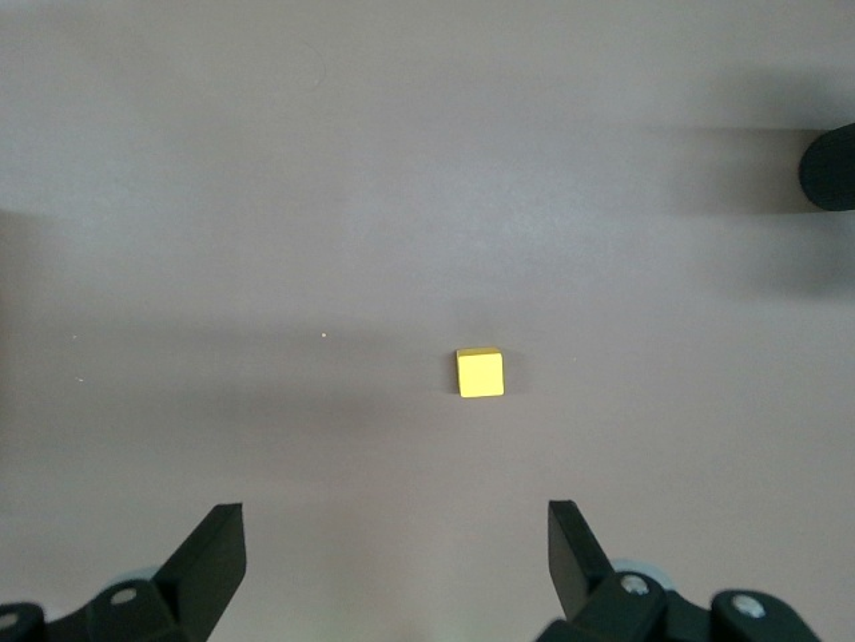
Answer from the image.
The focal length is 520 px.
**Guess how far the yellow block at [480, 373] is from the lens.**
Somewhere near 0.595m.

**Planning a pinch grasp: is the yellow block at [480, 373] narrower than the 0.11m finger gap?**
Yes

